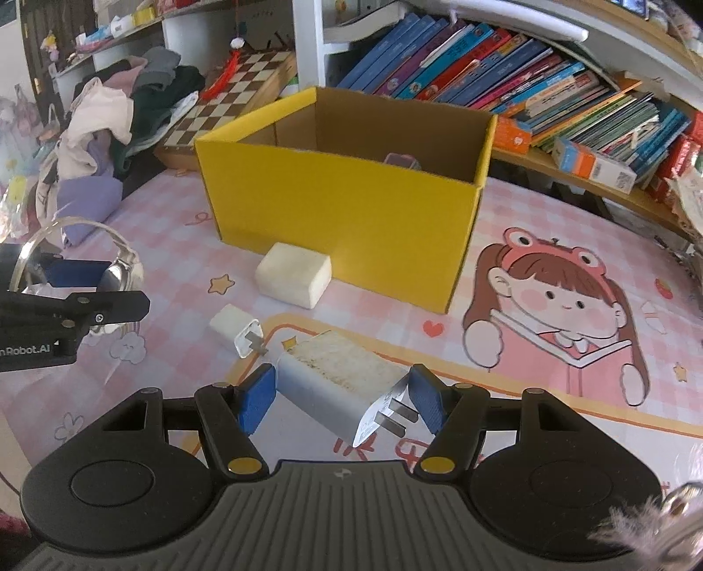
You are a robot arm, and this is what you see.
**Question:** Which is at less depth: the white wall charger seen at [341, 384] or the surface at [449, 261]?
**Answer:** white wall charger seen at [341, 384]

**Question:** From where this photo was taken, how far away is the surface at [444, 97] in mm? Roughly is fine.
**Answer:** 452

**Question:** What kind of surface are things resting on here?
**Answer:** They are on a desk or table with a pink checked cover printed with a cartoon girl.

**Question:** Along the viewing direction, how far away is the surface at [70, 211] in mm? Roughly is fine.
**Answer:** 334

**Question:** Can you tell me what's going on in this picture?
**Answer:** A black gripper with blue pads holds a white two-pronged plug above a cluttered desk with a yellow box, small white objects, and a row of books behind.

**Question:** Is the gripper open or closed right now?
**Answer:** It is closed around an object, with its blue pads held apart by what it grips.

